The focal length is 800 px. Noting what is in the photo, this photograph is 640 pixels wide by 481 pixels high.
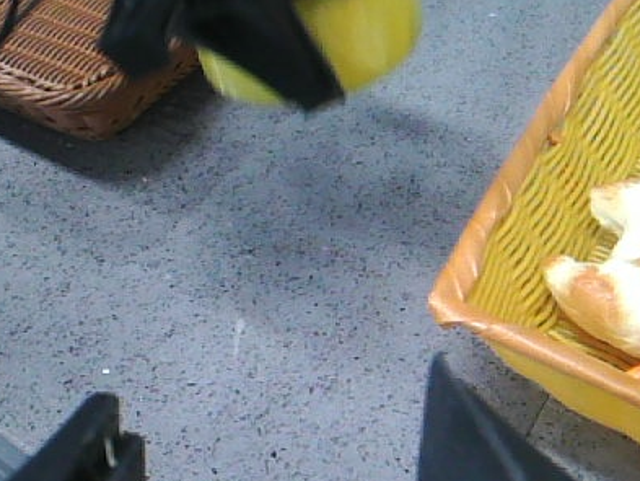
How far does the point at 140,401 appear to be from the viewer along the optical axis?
1.198 ft

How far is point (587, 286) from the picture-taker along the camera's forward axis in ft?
1.13

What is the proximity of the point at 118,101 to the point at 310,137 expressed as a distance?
11.9 centimetres

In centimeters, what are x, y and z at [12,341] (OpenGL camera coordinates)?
(-15.2, -5.0, -38.8)

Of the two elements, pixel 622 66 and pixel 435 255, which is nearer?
pixel 435 255

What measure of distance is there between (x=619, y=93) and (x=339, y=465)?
0.866 ft

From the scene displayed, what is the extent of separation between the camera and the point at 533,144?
0.39 meters

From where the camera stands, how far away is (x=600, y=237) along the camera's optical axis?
40.5cm

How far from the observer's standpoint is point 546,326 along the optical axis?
0.36 meters

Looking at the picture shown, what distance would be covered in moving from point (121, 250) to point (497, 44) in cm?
30.2

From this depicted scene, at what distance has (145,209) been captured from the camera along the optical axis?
1.484 ft

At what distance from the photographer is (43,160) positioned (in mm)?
482

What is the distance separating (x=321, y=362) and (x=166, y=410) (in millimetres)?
75

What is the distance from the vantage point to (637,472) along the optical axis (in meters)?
0.34

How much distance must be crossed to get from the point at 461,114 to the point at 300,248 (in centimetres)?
15.2

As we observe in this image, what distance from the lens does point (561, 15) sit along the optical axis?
592mm

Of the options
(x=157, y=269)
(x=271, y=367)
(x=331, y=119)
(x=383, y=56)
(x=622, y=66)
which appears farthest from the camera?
(x=331, y=119)

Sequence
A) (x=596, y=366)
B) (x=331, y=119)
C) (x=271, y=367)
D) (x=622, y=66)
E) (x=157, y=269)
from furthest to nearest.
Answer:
(x=331, y=119) > (x=622, y=66) > (x=157, y=269) > (x=271, y=367) > (x=596, y=366)

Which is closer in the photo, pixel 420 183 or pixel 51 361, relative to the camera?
pixel 51 361

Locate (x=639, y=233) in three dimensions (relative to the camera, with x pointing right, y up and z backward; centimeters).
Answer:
(14.1, 0.3, -37.0)

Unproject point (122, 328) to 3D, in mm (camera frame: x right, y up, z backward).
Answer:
(-98, -44, -394)

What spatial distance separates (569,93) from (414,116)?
0.11m

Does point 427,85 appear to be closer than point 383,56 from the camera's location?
No
